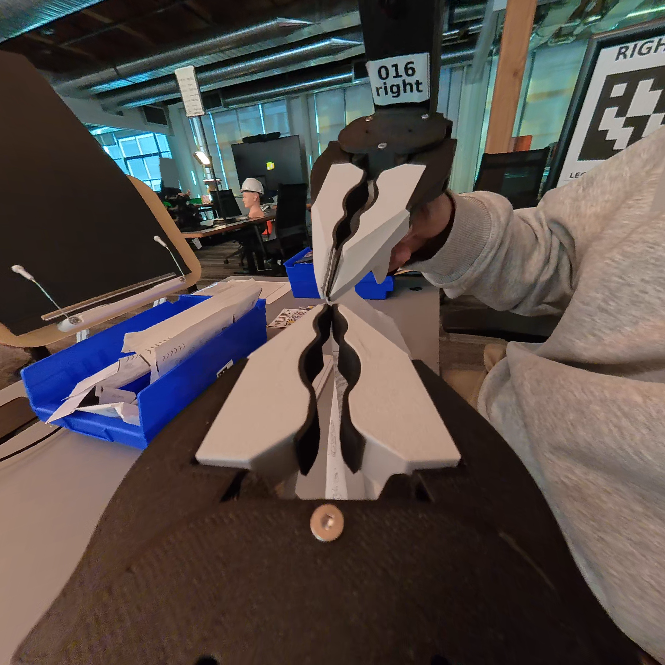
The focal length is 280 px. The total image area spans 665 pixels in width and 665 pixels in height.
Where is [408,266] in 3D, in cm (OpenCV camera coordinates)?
(7.7, -6.7, 28.2)

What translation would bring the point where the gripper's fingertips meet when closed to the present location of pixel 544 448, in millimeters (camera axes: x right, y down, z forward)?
(167, 105, 66)

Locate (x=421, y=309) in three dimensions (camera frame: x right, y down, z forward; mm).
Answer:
(216, -55, 675)

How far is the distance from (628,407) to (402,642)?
0.706 feet

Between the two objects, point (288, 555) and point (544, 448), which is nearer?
point (288, 555)

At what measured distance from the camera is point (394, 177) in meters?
0.17

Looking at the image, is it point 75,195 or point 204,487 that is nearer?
point 204,487

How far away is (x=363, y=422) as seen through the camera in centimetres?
7.3

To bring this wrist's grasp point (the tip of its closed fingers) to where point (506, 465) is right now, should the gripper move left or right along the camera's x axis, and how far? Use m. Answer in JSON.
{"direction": "right", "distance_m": 0.040}

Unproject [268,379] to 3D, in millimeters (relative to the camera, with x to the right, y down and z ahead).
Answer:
(-20, 15, 87)

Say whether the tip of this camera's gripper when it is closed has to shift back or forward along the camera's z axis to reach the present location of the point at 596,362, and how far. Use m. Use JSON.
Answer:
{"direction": "forward", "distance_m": 0.068}

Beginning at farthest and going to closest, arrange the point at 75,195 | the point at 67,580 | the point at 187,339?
the point at 75,195 → the point at 187,339 → the point at 67,580

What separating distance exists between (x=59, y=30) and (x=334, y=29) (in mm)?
3695

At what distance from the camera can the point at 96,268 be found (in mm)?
449

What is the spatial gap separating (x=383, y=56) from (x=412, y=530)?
0.24 meters

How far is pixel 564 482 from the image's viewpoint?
0.686 feet

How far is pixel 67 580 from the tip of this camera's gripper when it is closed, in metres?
0.34

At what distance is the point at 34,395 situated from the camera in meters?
0.38

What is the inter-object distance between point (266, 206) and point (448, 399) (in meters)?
4.28

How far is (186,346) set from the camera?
367 mm

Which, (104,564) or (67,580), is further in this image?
(67,580)

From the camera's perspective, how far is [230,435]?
0.07 m

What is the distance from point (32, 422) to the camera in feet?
1.43

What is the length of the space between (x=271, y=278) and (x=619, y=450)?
0.96 meters

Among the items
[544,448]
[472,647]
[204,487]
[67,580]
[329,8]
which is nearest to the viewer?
[472,647]

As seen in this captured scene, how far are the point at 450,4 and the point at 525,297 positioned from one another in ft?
18.08

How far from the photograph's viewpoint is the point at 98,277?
44.8 centimetres
